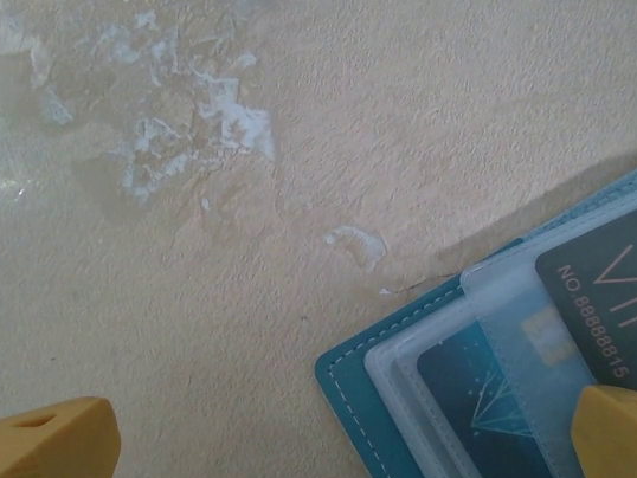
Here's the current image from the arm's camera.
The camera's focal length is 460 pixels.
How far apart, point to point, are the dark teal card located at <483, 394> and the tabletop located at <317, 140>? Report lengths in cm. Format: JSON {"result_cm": 7.2}
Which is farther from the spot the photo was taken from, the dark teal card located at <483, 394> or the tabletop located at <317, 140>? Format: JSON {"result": "tabletop"}
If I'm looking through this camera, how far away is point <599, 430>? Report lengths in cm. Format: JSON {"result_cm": 8.3}
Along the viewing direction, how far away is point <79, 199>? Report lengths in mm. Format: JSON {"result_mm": 125}
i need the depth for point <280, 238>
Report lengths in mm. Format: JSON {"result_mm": 117}
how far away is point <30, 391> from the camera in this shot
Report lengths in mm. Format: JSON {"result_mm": 120}
